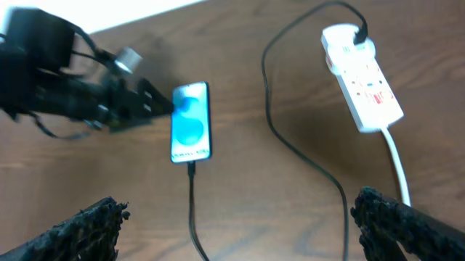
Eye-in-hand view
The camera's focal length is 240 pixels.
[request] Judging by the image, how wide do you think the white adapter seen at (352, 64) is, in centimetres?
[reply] 6 centimetres
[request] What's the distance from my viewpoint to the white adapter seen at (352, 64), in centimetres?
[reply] 37 centimetres
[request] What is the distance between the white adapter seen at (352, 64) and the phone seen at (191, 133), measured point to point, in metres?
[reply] 0.29 metres
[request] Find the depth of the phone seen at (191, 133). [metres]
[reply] 0.43 metres
